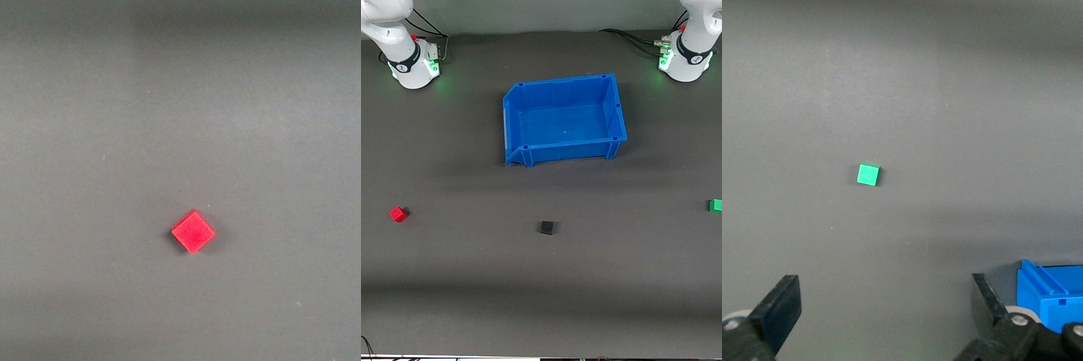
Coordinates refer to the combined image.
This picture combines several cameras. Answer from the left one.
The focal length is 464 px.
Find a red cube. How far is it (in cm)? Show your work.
Location: (193, 232)
Opposite edges: (181, 219), (205, 245)
Apparent size = sqrt((205 - 181)**2 + (245 - 219)**2) = 35 px
Actual size ~ 4.1 cm
Depth = focal length * actual size / apparent size = 464 * 4.1 / 35 = 54.4 cm
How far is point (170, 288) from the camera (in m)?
0.573
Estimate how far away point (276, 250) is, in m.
0.557
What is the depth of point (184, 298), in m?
0.573
